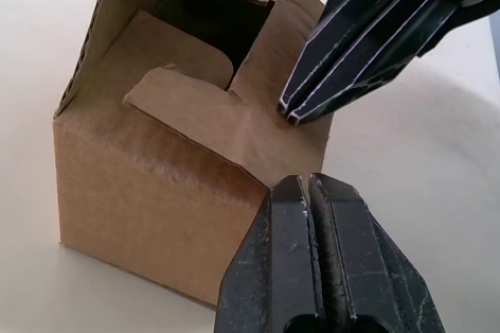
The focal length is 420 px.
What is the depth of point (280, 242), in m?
0.067
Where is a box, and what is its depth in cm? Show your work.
Position in the image: (144, 195)
Endpoints: (80, 57), (325, 144)
Apparent span = √((325 − 80)² + (144 − 57)²) = 260 px
True span ≈ 6.8 cm
Distance from the camera = focal length × true span ÷ apparent span = 420 × 6.8 ÷ 260 = 11.0 cm
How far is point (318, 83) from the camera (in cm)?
11.4
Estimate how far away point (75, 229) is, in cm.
13.5
